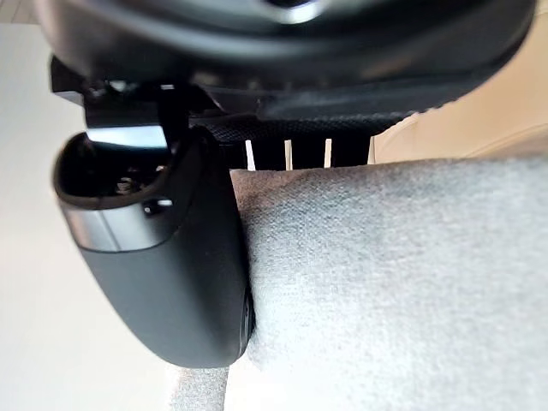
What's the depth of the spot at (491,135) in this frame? 40.9 cm.
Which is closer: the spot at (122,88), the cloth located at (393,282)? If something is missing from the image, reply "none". The spot at (122,88).
